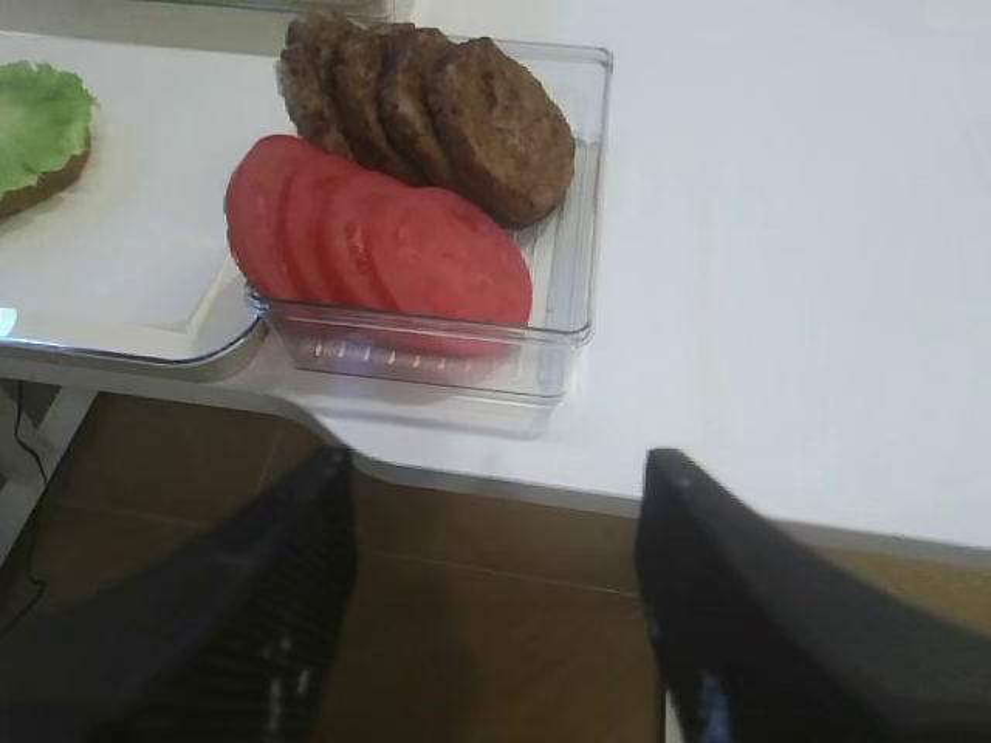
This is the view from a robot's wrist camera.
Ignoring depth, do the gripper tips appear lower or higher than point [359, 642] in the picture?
The gripper tips are higher in the picture.

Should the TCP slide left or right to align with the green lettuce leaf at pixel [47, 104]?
Hmm, left.

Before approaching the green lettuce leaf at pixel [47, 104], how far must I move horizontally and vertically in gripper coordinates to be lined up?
The gripper should go 23.2 cm to the left and 4.0 cm up.

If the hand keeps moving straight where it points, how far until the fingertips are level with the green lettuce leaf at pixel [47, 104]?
31.1 cm or so.

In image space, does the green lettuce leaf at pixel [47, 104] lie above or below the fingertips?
The green lettuce leaf at pixel [47, 104] appears above the fingertips in the photo.

